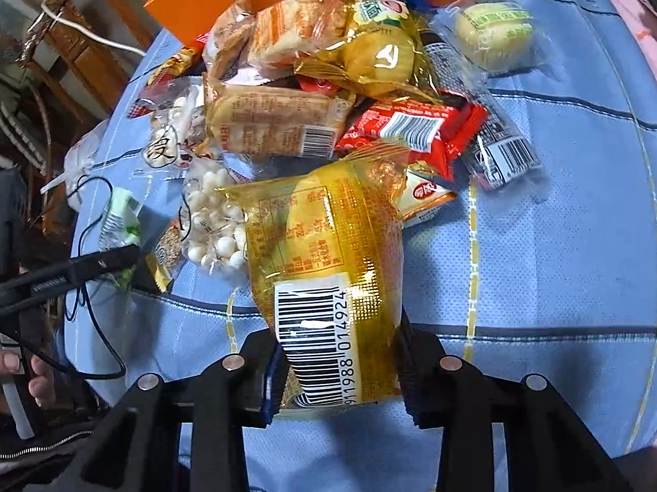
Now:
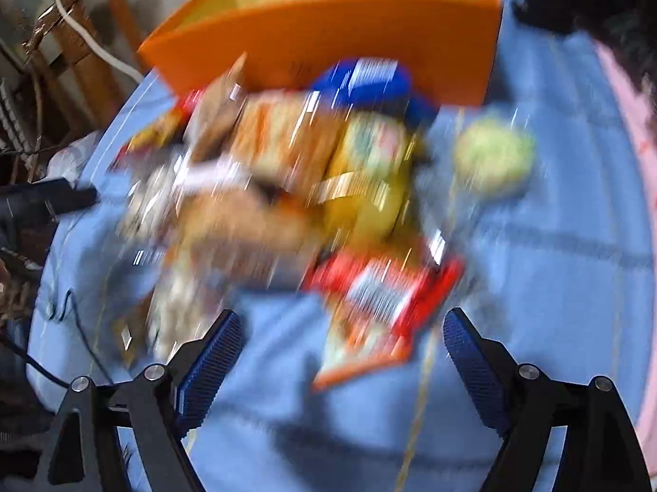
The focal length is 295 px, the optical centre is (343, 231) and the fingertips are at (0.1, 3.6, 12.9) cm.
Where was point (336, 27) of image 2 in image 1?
out of view
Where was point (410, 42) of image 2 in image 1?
out of view
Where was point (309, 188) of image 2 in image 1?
[328, 50]
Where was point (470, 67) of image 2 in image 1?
out of view
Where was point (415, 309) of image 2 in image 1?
[448, 143]
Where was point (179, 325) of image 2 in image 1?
[213, 213]
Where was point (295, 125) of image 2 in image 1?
[308, 3]
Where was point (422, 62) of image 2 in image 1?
out of view
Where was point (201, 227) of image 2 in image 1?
[229, 105]
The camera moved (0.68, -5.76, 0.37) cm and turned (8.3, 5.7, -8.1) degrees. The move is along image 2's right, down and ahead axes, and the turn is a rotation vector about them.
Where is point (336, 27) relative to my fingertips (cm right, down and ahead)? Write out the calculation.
Match in image 1: out of view, so can't triangulate
Depth ≈ 18.0 cm
Right of the camera ≈ -0.5 cm
Down from the camera ≈ -15.1 cm
From the fingertips = (right, down, depth) - fingertips = (-0.5, -15.1, 18.0) - (0.1, 3.6, 12.9) = (-0.6, -18.7, 5.1) cm
Would closing now pinch that exact spot? no
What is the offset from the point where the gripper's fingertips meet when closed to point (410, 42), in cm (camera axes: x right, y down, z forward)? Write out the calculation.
Match in image 1: out of view, so can't triangulate
Depth ≈ 18.1 cm
Right of the camera ≈ 5.0 cm
Down from the camera ≈ -14.0 cm
From the fingertips = (right, down, depth) - fingertips = (5.0, -14.0, 18.1) - (0.1, 3.6, 12.9) = (4.9, -17.6, 5.2) cm
Would closing now pinch that exact spot? no
